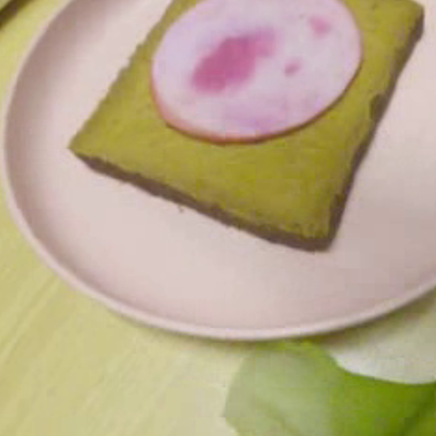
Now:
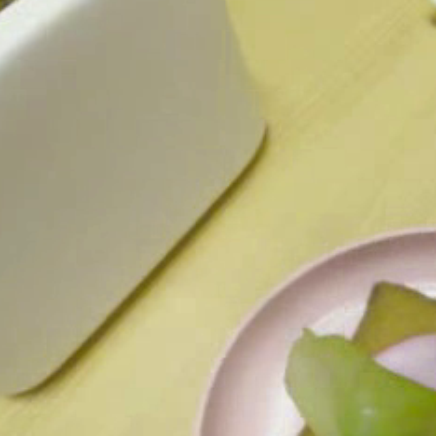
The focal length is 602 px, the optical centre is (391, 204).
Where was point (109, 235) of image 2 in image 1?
out of view
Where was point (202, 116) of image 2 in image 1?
out of view
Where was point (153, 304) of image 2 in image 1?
[14, 29]
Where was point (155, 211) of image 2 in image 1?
out of view
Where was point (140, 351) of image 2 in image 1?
out of view
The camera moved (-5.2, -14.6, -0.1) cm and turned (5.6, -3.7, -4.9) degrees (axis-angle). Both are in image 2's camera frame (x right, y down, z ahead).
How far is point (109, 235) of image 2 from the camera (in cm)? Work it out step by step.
Same point in image 1: out of view, so can't triangulate
Depth by eye ≈ 22.8 cm
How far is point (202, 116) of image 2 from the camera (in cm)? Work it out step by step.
Same point in image 1: out of view, so can't triangulate
Depth by eye ≈ 24.4 cm
